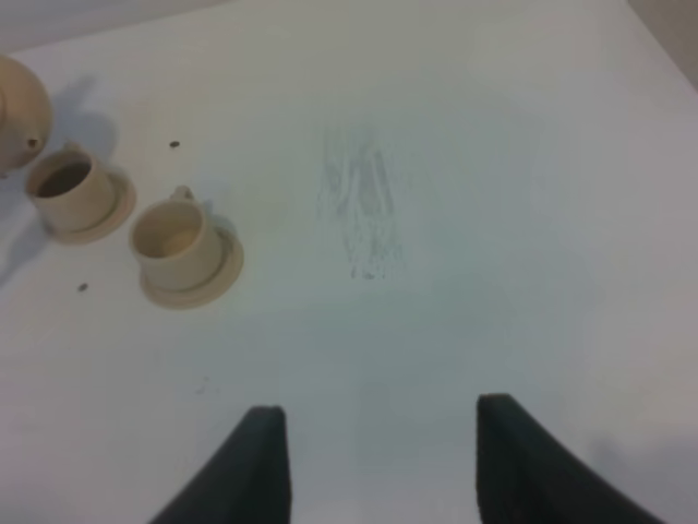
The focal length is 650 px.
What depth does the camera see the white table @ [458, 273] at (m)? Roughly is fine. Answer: 0.46 meters or so.
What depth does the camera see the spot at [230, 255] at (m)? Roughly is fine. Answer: 0.49 meters or so.
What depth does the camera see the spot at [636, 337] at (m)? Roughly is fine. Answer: 0.41 meters or so.
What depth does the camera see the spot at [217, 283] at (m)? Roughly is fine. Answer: 0.47 meters or so.
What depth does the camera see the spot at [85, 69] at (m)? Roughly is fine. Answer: 0.69 meters or so.
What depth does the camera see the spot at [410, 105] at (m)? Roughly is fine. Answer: 0.58 meters or so.
